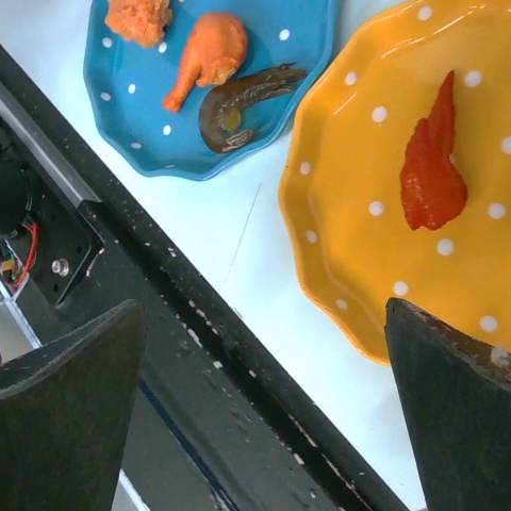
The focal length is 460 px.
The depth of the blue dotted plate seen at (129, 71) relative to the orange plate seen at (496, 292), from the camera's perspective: farther.
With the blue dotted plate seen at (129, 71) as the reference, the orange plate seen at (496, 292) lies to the right in the picture.
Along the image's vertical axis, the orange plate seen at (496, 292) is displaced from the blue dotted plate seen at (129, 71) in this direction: down.
